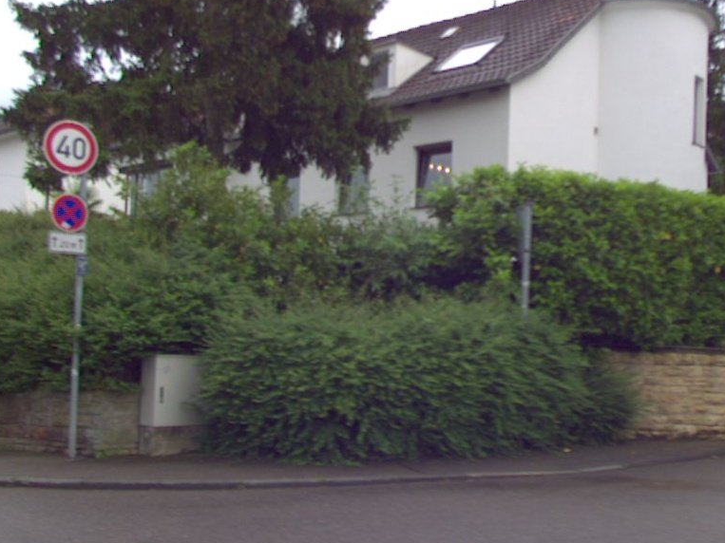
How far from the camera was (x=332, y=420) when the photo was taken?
1042 cm

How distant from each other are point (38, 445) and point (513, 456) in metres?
5.71

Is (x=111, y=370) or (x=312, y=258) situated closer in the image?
(x=111, y=370)

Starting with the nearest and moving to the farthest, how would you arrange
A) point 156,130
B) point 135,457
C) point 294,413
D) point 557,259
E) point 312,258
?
point 294,413
point 135,457
point 557,259
point 312,258
point 156,130

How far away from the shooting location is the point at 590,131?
71.9 ft

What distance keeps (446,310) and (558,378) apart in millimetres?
1786

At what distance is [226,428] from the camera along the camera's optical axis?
11.0 meters

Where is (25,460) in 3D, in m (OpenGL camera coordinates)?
(-3.97, -2.18, -11.34)

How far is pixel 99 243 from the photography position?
12088 mm

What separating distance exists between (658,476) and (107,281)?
6.85 m

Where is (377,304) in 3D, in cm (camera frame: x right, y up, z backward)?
(22, -42, -1264)

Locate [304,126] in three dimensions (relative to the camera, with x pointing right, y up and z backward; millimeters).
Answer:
(-927, 2314, -15768)

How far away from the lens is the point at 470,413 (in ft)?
34.5

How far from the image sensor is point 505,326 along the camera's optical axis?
1117 centimetres

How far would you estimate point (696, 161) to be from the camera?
855 inches

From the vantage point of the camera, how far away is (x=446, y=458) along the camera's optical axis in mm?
10734

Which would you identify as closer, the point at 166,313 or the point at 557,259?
the point at 166,313

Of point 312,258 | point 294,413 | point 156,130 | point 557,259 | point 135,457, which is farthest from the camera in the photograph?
point 156,130

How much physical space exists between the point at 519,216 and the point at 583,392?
2.42 metres

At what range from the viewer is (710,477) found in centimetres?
1045

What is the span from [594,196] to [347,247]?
366cm

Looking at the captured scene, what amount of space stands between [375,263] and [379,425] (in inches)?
139
